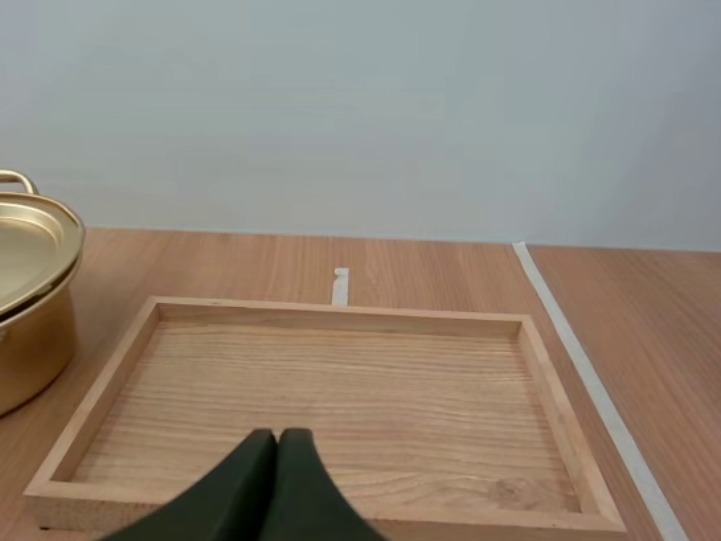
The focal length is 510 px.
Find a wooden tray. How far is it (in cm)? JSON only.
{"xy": [438, 414], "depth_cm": 29.0}
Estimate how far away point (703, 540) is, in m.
0.237
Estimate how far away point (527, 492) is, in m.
0.248
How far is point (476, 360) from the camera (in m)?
0.329
